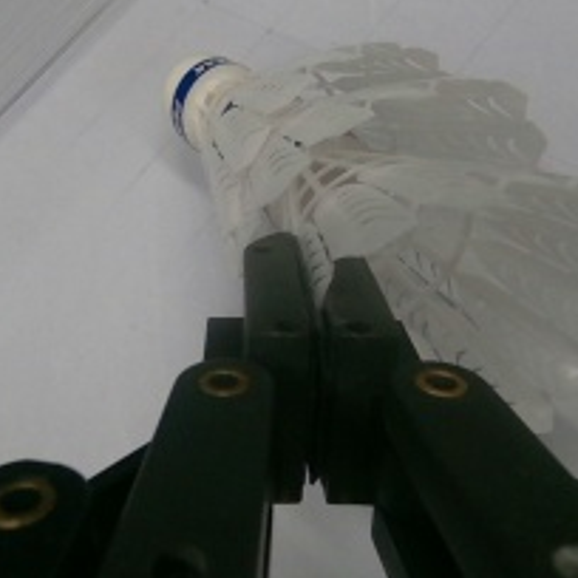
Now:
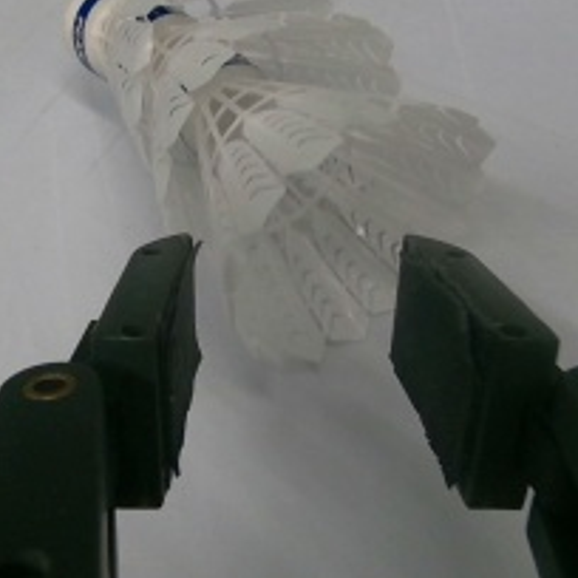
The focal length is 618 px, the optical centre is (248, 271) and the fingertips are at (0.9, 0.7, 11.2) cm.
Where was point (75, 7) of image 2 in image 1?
[181, 69]
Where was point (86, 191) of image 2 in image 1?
[180, 269]
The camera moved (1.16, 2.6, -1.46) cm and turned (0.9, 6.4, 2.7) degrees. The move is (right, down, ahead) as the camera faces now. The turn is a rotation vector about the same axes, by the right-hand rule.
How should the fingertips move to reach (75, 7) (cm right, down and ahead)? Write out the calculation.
Match in image 1: (181, 69)
Lens distortion: small
Without the rotation = (181, 69) rotated by (-0.9, -6.4, -2.7) degrees = (101, 81)
Shift in y = 81 - 7 = 74 px
Pixels from centre = 81 - 271 = -190 px
Depth = (focal length · move down - pixels from centre · move ahead) / shift = (618 · 2.6 - (-190) · (-1.46)) / 74 = (1606.8 - 277.4) / 74 = 1329.4 / 74 = 18.0 cm
Right of the camera = (x - centre x) · depth / focal length = (75 - 248) · 18.0 / 618 = -5.0 cm
Down from the camera = (y - centre y) · depth / focal length = (7 - 271) · 18.0 / 618 = -7.7 cm
From the fingertips = (right, down, depth) - fingertips = (-5.0, -7.7, 18.0) - (0.9, 0.7, 11.2) = (-5.9, -8.4, 6.8) cm
Would closing now pinch that exact spot? no
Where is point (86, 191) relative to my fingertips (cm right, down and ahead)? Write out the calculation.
Match in image 1: (180, 269)
Lens distortion: small
Without the rotation = (180, 269) rotated by (-0.9, -6.4, -2.7) degrees = (109, 284)
Shift in y = 284 - 191 = 93 px
Pixels from centre = 284 - 271 = 13 px
Depth = (focal length · move down - pixels from centre · move ahead) / shift = (618 · 2.6 - 13 · (-1.46)) / 93 = (1606.8 - (-18.98)) / 93 = 1625.78 / 93 = 17.5 cm
Right of the camera = (x - centre x) · depth / focal length = (86 - 248) · 17.5 / 618 = -4.6 cm
Down from the camera = (y - centre y) · depth / focal length = (191 - 271) · 17.5 / 618 = -2.3 cm
From the fingertips = (right, down, depth) - fingertips = (-4.6, -2.3, 17.5) - (0.9, 0.7, 11.2) = (-5.5, -3.0, 6.3) cm
Would closing now pinch that exact spot? no
